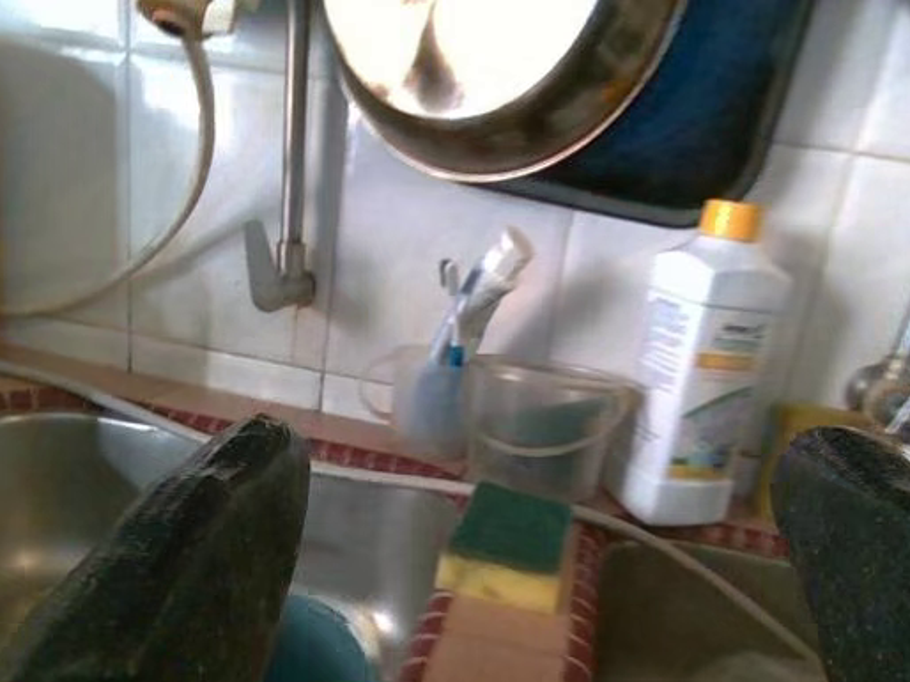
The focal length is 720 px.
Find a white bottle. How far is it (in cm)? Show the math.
Pixel: (716, 291)
Endpoints: (646, 523), (735, 202)
Size in the image = sqrt((735 - 646)^2 + (523 - 202)^2) = 333 px
Real size: about 22.8 cm
Distance from the camera = focal length * real size / size in the image = 720 * 22.8 / 333 = 49.3 cm
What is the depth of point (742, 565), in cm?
51.6
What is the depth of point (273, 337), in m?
0.636
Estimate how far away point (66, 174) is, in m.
0.626
